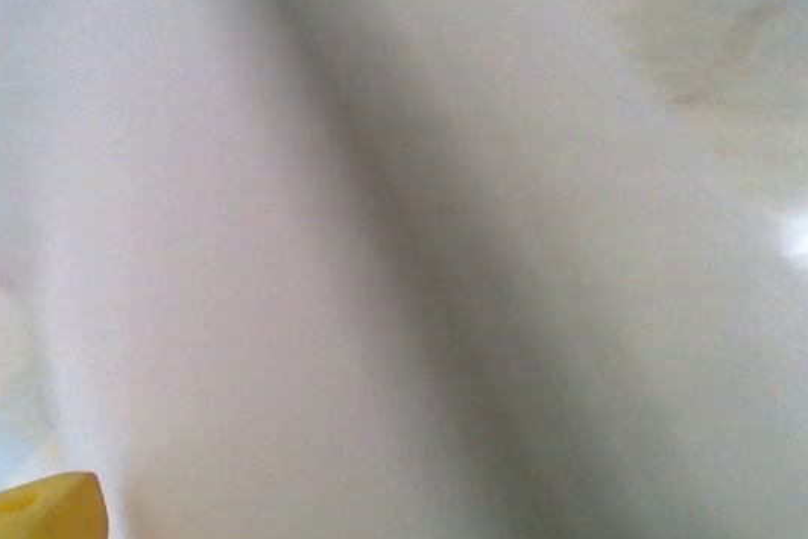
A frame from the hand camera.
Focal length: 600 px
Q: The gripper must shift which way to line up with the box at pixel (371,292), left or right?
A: Right
